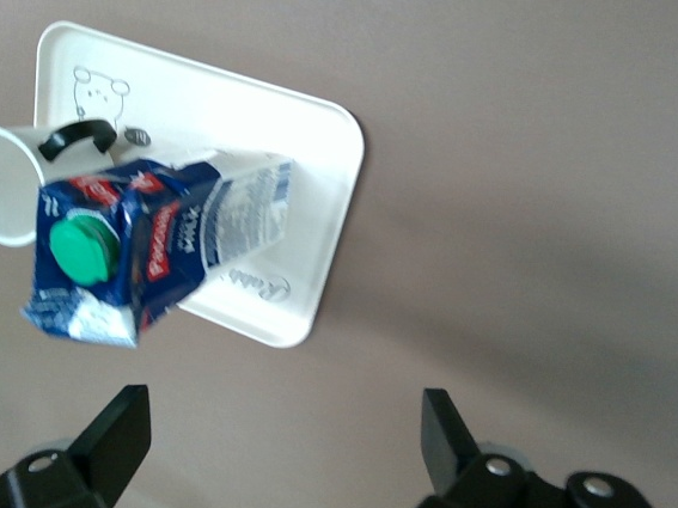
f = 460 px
Question: How much more must the gripper move forward for its fingers to be level with the cup at <2, 164>?
Answer: 244 millimetres

Question: Where does the cup at <2, 164> sit laterally compared with the fingertips?
Answer: Left by 260 millimetres

